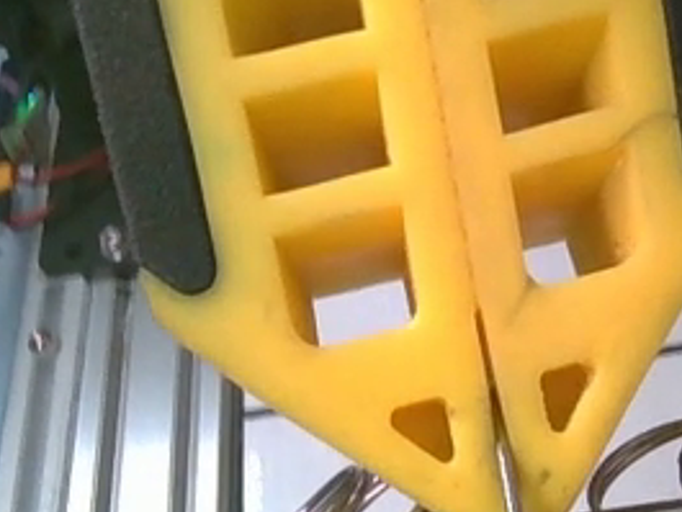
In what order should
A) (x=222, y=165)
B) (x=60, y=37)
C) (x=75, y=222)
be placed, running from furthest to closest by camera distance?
1. (x=75, y=222)
2. (x=60, y=37)
3. (x=222, y=165)

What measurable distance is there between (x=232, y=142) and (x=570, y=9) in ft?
0.094

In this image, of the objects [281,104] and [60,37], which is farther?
[60,37]

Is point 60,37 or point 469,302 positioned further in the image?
point 60,37

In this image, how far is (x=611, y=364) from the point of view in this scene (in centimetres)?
8.4

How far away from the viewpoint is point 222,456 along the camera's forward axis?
40.3 centimetres

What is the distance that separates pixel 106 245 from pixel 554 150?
389 mm

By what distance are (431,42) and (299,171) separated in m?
0.019

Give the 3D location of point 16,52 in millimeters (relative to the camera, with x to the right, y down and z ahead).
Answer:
(-123, -78, 410)

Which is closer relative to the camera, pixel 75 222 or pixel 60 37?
pixel 60 37

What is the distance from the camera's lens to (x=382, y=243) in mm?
88

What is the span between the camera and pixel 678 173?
0.081m

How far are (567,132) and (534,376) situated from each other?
0.021m

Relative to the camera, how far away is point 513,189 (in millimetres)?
84

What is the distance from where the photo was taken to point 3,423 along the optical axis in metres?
0.432

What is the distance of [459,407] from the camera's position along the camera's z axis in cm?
8.4

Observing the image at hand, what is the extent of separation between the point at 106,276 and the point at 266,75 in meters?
0.389

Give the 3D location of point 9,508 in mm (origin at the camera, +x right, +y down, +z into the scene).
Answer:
(-124, 95, 412)

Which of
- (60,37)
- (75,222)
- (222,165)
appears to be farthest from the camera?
(75,222)

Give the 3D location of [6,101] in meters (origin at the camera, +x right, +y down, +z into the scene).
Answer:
(-0.160, -0.076, 0.522)

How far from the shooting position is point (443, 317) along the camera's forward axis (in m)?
0.083

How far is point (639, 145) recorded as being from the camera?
0.081 meters

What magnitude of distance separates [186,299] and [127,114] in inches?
0.59
